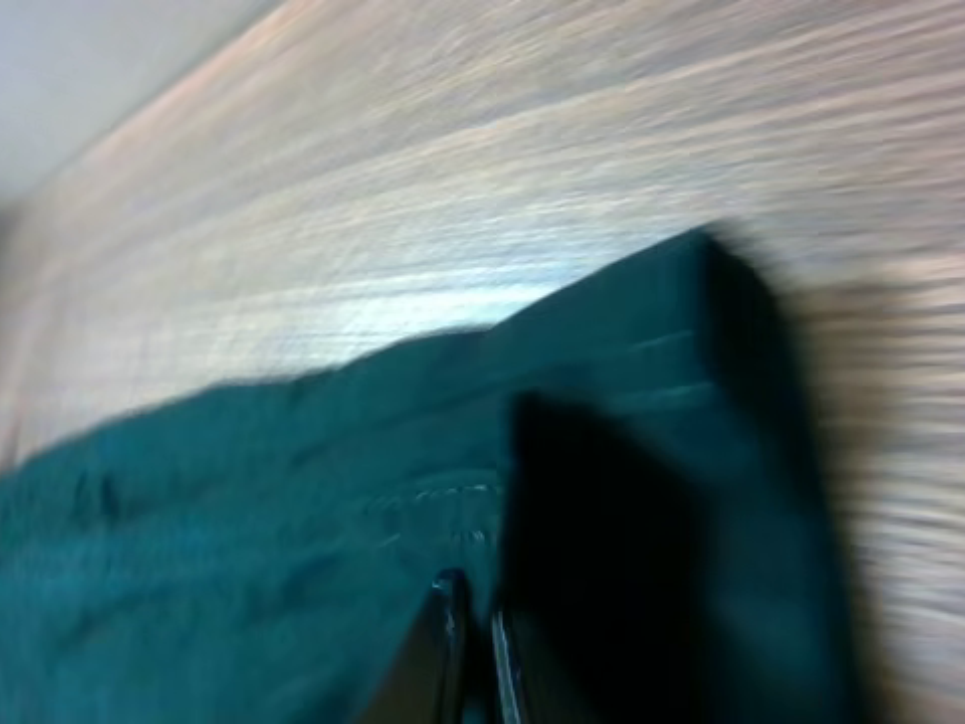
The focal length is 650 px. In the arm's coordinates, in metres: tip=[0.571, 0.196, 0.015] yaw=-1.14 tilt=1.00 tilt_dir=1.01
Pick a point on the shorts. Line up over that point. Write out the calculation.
Shorts: pixel (256, 544)
Where the gripper would land: (571, 600)
Gap right in the image ≈ -0.102 m
Gap up in the image ≈ 0.014 m
Image right, in the arm's axes = (cos(yaw), sin(yaw)) = (cos(-1.14), sin(-1.14)) = (0.418, -0.909)
Image up, in the arm's axes = (-sin(yaw), cos(yaw)) = (0.909, 0.418)
Move = gap right × image right + gap up × image up = -0.102 × (0.418, -0.909) + 0.014 × (0.909, 0.418) = (-0.030, 0.099) m
Target = tip + move = (0.571, 0.196) + (-0.030, 0.099) = (0.541, 0.295) m
Distance to move = √((-0.030)² + 0.099²) = 0.103 m
Lined up before the move (within 0.02 m)? 0.103 ≥ 0.02, so no
